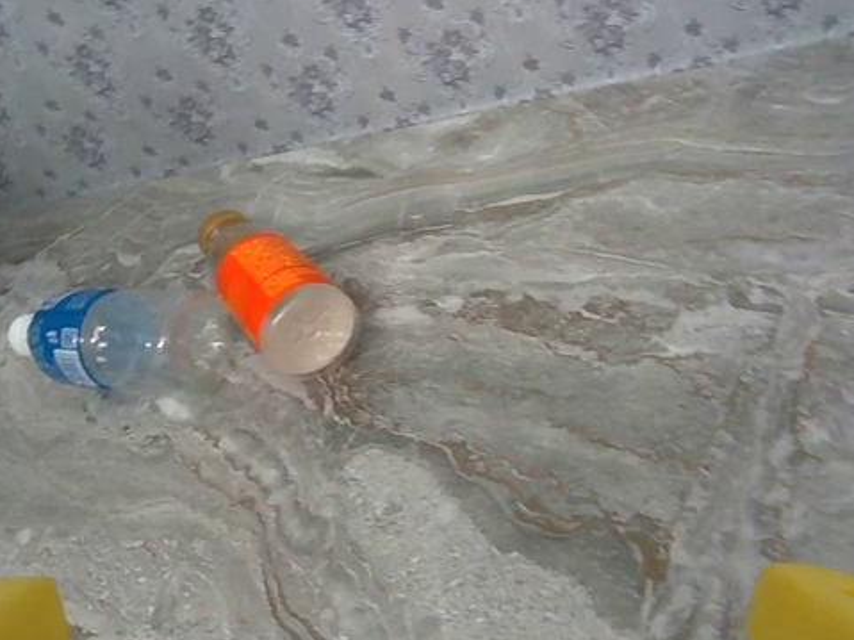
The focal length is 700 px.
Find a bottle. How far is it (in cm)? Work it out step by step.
Position in the image: (300, 321)
Opposite edges: (239, 324), (305, 258)
Apparent size = √((305 - 239)² + (324 - 258)²) = 93 px
True size ≈ 5.3 cm
Depth = focal length × true size / apparent size = 700 × 5.3 / 93 = 39.9 cm
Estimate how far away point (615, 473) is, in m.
0.32
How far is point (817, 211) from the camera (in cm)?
37.9
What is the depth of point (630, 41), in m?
0.51
